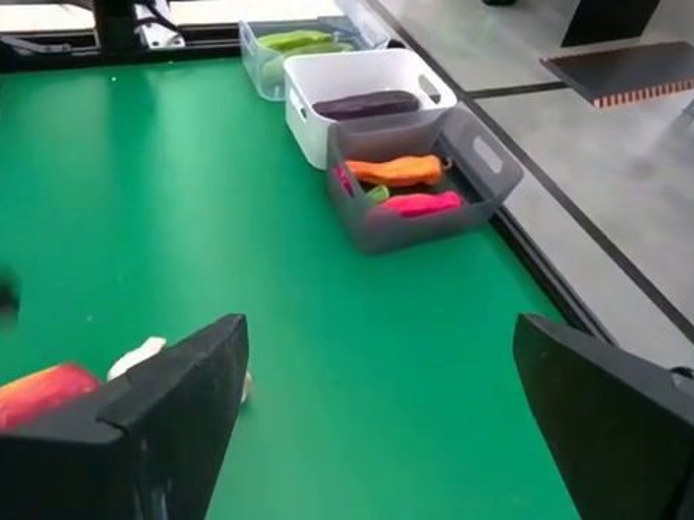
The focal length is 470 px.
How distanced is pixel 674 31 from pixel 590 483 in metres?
4.710

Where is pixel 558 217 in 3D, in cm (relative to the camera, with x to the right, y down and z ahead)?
(94.6, -19.1, 210.6)

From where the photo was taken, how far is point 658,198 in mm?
2334

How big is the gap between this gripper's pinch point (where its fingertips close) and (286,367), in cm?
32.4

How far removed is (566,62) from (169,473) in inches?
144.09

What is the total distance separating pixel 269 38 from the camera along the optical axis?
2.291 ft

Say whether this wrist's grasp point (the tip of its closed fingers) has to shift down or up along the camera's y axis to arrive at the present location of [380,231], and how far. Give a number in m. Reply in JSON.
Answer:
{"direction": "up", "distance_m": 0.048}

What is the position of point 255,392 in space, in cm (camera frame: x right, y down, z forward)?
(-7.9, 11.3, 39.9)

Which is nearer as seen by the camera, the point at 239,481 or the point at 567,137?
the point at 239,481

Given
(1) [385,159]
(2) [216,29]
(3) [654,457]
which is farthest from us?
(2) [216,29]

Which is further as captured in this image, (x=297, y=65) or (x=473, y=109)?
(x=473, y=109)

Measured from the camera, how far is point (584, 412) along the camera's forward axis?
0.086 metres

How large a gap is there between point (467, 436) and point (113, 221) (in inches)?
16.35

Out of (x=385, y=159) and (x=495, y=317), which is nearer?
(x=495, y=317)

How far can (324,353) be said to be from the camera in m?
0.433

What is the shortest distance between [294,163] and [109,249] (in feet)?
0.795

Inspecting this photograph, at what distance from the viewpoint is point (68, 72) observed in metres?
0.657

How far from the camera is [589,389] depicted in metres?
0.084

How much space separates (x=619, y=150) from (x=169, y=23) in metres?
2.555

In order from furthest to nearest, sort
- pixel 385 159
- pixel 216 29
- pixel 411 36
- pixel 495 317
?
pixel 411 36
pixel 216 29
pixel 385 159
pixel 495 317

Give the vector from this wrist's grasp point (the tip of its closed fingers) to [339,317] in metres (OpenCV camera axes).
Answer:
(-0.017, 0.037, 0.353)

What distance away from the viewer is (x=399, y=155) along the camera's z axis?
1.980ft

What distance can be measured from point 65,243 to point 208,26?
475mm

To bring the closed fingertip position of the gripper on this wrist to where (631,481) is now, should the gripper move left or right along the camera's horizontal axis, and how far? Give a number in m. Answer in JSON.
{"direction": "right", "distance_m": 0.036}

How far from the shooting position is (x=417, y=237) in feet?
1.716

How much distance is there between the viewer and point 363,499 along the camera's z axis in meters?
0.357

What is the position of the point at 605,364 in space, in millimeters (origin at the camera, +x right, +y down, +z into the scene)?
(44, 18, 80)
